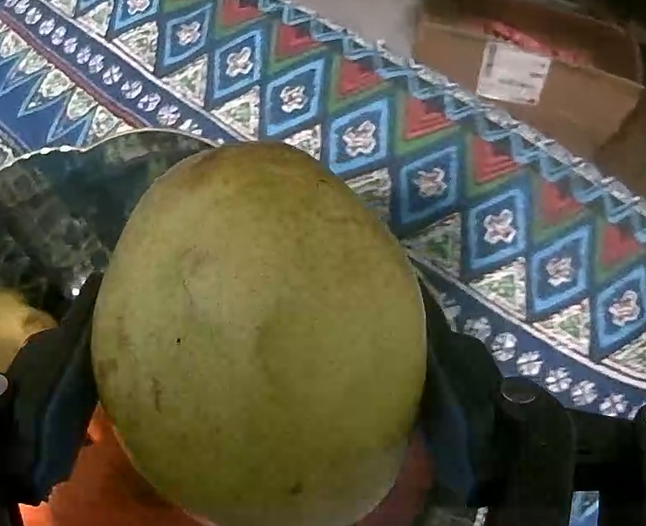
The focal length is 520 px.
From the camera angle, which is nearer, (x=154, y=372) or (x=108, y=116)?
(x=154, y=372)

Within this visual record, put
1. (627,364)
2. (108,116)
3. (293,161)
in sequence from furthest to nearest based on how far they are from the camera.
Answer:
1. (108,116)
2. (627,364)
3. (293,161)

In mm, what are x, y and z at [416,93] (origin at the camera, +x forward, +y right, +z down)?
(225, 44, -75)

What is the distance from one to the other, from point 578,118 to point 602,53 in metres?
0.083

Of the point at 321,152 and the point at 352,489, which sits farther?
the point at 321,152

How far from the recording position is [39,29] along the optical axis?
253 millimetres

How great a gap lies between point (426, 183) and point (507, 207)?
0.123 feet

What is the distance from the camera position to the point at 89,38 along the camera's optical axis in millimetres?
247

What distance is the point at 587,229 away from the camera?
0.694 feet

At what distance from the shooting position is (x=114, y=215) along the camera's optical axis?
8.92 inches

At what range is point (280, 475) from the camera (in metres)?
0.083

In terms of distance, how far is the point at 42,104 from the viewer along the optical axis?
0.244 m

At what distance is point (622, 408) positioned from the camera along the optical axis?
0.596 ft

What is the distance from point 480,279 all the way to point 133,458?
0.536ft

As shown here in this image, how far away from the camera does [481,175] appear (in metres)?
0.218

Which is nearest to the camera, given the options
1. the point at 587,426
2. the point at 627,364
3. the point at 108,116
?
the point at 587,426

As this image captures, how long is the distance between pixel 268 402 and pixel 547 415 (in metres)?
0.045

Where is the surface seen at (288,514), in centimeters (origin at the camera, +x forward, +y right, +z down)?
(8.7, -0.5, 4.6)

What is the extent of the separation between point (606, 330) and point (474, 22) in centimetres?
45.8

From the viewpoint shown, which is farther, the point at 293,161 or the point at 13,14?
the point at 13,14

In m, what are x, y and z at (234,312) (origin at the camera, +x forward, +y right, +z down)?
(0.080, -0.013, 0.008)

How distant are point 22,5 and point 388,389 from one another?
1.037 feet

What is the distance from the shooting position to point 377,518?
13.8 centimetres
